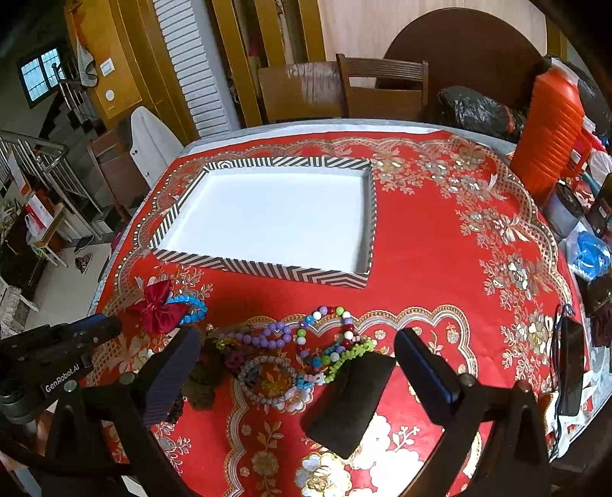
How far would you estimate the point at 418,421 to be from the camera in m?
0.17

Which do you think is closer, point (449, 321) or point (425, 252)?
point (449, 321)

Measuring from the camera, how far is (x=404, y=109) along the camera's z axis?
76.1 centimetres

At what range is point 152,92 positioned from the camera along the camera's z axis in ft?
2.43

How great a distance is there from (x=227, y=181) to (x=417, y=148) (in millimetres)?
431

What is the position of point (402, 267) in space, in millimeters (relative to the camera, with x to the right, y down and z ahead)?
(139, 7, 281)

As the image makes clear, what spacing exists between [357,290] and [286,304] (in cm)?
8.7

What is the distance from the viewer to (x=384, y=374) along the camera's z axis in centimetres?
18.9

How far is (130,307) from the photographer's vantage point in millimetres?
299

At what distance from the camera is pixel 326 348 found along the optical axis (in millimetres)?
239

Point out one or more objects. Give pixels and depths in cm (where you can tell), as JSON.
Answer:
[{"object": "orange ribbed container", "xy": [547, 126]}, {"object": "red bow", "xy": [157, 306], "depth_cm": 26.6}, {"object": "blue bead bracelet", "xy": [193, 301]}]

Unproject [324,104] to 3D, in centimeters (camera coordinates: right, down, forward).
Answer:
(12.5, -68.2, 85.1)

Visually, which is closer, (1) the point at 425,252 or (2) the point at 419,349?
(2) the point at 419,349

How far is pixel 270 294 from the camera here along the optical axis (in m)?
0.29

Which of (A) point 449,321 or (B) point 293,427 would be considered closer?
(B) point 293,427

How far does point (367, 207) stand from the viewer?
0.34 meters

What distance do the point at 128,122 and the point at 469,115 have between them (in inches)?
52.57

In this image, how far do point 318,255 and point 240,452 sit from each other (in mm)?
260
